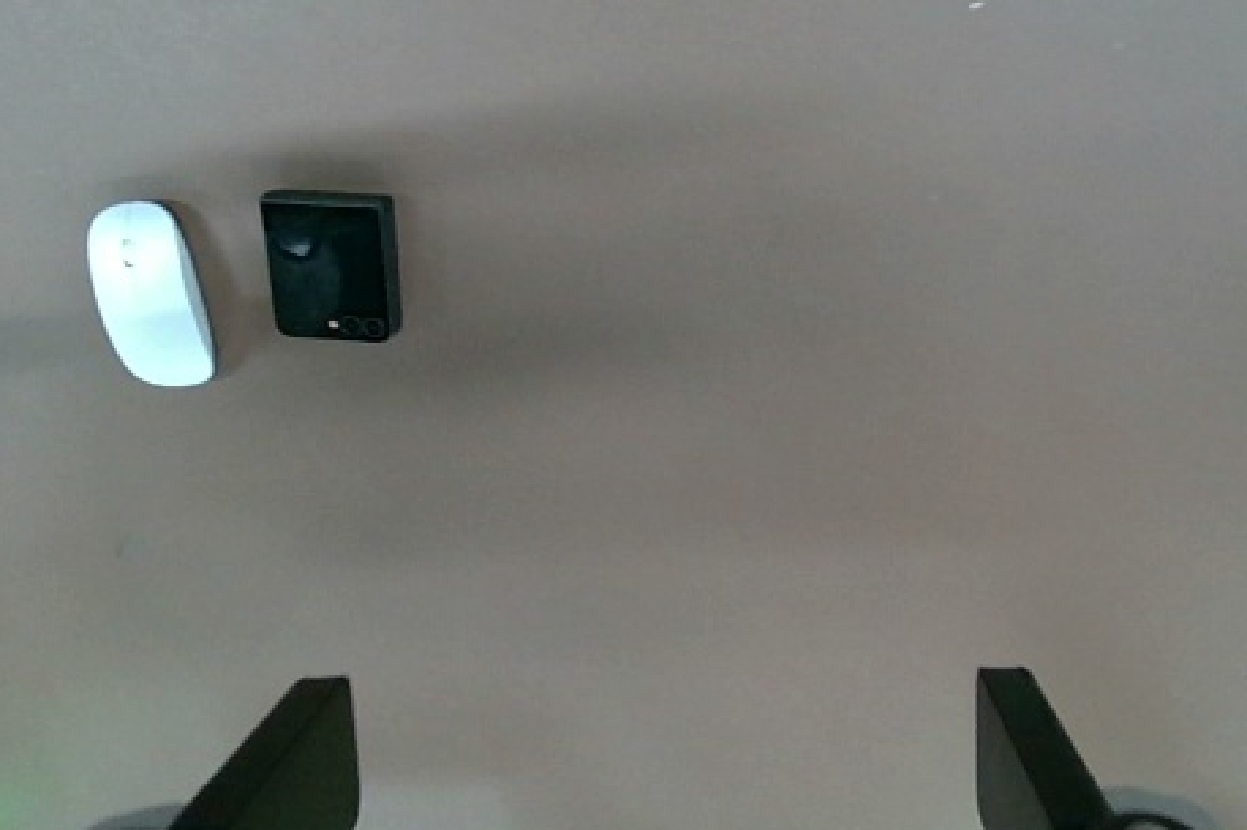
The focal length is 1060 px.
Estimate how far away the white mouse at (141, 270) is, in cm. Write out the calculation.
Real span ≈ 10.9 cm
Endpoints: (125, 205), (170, 385)
Span in pixels = √((170 − 125)² + (385 − 205)²) = 186 px
Depth = focal length × real span ÷ span in pixels = 1060 × 10.9 ÷ 186 = 62.1 cm
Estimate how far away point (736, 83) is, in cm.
54.6
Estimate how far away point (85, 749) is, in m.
0.75
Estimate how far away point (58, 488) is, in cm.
68.3
